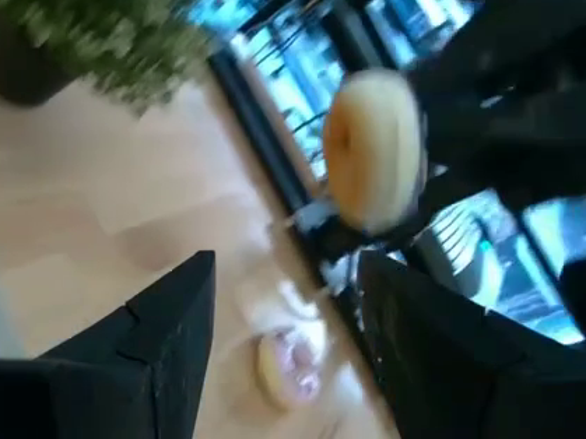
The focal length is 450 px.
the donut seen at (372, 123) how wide Approx. 0.029 meters
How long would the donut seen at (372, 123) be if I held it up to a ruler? Approx. 0.050 meters
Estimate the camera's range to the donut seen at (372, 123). Approx. 0.131 meters
